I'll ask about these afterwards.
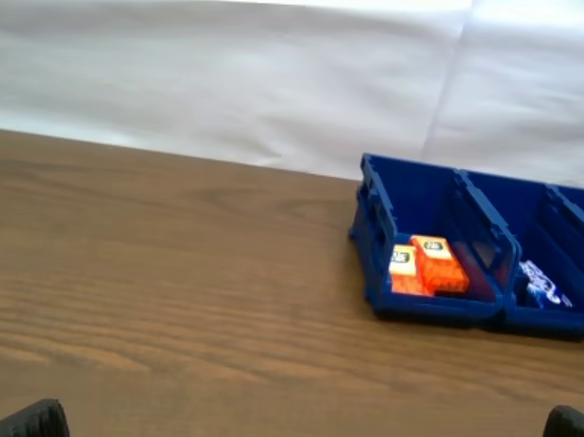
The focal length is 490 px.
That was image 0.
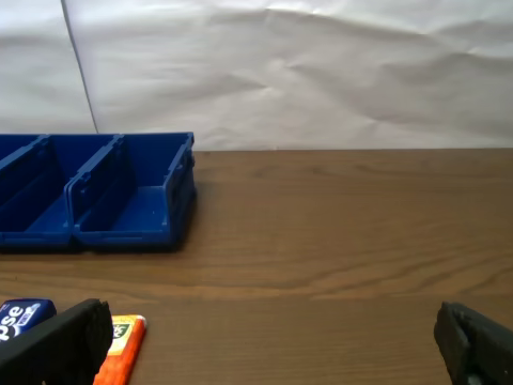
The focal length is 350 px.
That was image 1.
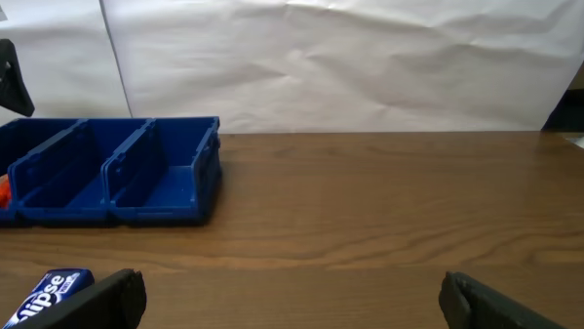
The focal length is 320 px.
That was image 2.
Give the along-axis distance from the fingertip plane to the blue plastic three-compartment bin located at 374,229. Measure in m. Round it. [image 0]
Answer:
0.31 m from the fingertips.
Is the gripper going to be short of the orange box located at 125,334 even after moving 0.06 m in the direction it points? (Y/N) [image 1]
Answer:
Y
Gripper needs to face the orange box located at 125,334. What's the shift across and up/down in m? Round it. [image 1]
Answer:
0.12 m left and 0.15 m down.
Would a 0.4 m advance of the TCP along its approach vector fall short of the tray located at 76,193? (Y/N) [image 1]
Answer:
N
